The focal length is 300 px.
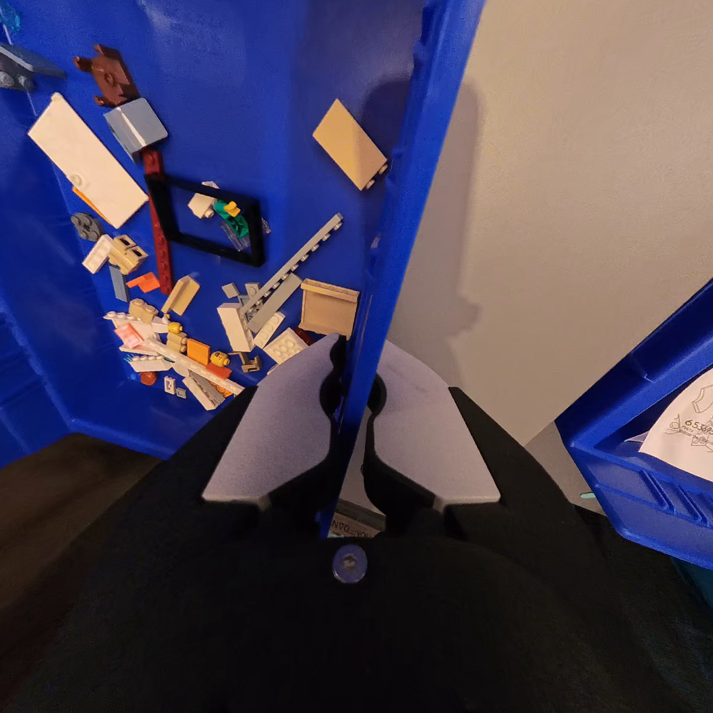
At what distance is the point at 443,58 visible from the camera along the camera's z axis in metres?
0.053

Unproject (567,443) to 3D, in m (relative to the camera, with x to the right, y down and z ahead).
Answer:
(0.142, 0.059, 0.202)

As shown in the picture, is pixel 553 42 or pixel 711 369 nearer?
pixel 553 42

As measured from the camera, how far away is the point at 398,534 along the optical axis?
0.198 meters

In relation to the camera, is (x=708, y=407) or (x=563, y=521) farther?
(x=708, y=407)

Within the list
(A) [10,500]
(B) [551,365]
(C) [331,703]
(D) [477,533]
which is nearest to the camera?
(C) [331,703]

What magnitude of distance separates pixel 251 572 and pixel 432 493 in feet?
0.123

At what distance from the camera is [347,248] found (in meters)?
0.155

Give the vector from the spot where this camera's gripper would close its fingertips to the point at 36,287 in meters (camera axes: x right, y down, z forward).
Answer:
(-0.184, -0.032, 0.029)

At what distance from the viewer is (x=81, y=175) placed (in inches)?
6.23

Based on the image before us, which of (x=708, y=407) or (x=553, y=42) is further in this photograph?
(x=708, y=407)

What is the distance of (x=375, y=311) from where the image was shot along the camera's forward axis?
7.9 centimetres

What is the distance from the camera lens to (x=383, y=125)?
4.87 inches

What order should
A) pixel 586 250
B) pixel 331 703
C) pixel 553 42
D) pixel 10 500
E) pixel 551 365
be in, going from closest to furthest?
pixel 331 703 < pixel 553 42 < pixel 586 250 < pixel 551 365 < pixel 10 500

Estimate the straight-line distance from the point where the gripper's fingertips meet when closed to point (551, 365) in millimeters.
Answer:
118

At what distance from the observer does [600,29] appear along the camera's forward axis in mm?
100

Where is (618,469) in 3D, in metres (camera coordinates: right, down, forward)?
(0.173, 0.075, 0.198)

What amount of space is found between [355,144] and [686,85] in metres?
0.117

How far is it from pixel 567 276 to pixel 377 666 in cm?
16.5

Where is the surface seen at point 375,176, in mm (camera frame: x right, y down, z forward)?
(8, -81, 135)

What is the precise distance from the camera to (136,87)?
5.30 inches

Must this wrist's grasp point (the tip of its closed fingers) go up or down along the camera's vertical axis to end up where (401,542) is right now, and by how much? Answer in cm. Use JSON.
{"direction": "down", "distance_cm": 4.1}

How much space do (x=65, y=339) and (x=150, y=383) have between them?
2.43 inches

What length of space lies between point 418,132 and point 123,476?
1.473ft

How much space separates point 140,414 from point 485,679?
0.867ft

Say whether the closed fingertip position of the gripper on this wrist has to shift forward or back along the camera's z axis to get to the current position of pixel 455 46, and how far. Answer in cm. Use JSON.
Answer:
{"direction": "back", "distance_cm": 9.2}

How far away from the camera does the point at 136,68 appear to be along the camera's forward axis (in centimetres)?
13.1
